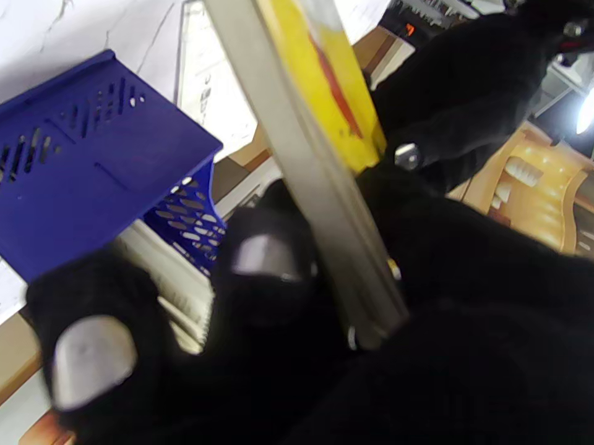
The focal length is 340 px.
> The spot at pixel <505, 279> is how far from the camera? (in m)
0.066m
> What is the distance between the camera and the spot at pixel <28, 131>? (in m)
0.214m
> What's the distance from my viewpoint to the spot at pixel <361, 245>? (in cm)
7.9cm
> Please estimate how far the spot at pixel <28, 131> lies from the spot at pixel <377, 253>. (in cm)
25.6cm
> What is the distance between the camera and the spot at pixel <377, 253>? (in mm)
79mm
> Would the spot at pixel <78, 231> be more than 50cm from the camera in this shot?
no
